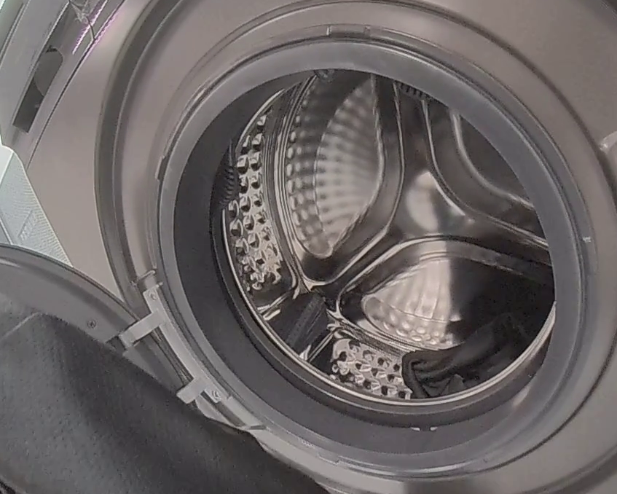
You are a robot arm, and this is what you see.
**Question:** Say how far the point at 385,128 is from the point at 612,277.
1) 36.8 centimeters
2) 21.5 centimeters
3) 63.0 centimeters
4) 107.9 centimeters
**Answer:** 1

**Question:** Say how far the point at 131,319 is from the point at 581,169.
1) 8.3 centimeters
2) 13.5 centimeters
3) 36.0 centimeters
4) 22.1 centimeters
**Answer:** 3

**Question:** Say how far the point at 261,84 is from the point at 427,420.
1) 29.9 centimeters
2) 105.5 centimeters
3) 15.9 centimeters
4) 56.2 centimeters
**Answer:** 1

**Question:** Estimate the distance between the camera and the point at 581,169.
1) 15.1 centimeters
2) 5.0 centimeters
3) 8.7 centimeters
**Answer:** 1

